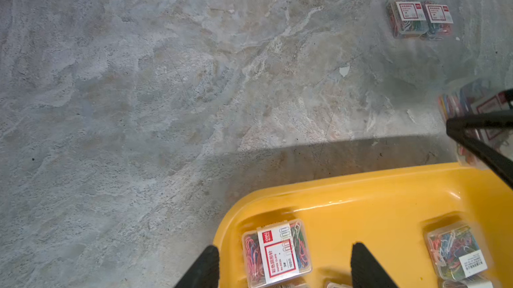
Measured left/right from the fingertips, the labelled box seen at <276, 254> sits 0.009 metres left.
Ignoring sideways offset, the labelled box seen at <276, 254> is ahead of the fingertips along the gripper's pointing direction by 0.087 metres.
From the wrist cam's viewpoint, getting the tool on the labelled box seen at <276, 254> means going down.
